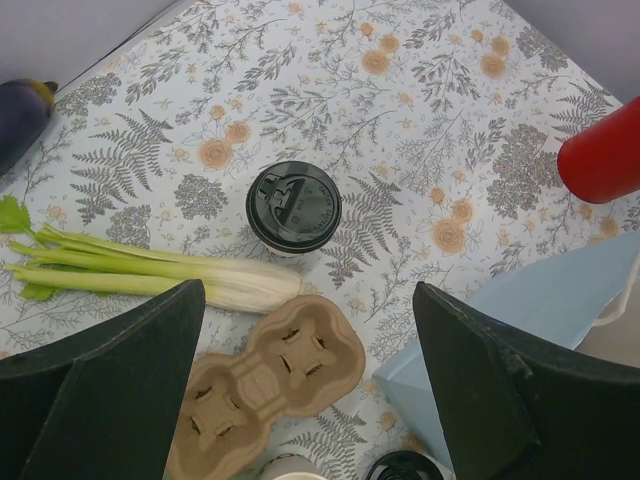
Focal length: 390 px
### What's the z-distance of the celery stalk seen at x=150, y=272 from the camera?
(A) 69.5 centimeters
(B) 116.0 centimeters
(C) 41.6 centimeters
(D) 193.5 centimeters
C

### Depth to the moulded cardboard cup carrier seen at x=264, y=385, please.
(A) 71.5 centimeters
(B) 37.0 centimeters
B

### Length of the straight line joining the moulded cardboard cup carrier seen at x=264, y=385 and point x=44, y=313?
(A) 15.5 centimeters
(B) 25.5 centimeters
B

